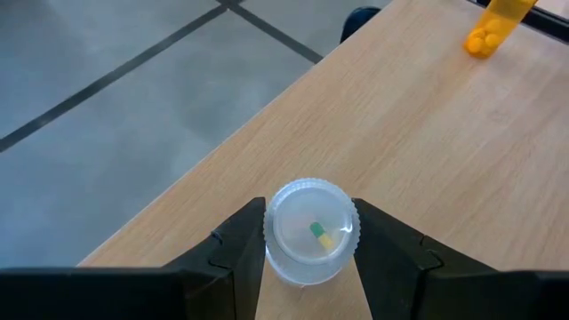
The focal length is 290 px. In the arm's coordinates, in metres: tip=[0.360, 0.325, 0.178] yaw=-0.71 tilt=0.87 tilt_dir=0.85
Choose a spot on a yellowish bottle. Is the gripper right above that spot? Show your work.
Yellowish bottle: pixel (496, 20)
Going straight down, the gripper lands at: (313, 212)
Offset right in the image ≈ 0.155 m
Offset up in the image ≈ 0.168 m
Image right, in the arm's axes = (cos(yaw), sin(yaw)) = (cos(-0.71), sin(-0.71)) = (0.758, -0.652)
Image up, in the arm's axes = (-sin(yaw), cos(yaw)) = (0.652, 0.758)
Move = offset right × image right + offset up × image up = 0.155 × (0.758, -0.652) + 0.168 × (0.652, 0.758) = (0.227, 0.026) m
Goal = tip + move = (0.360, 0.325) + (0.227, 0.026) = (0.587, 0.351) m
Distance to move = √(0.227² + 0.026²) = 0.228 m
Lined up (within 0.02 m)? 0.228 ≥ 0.02, so no
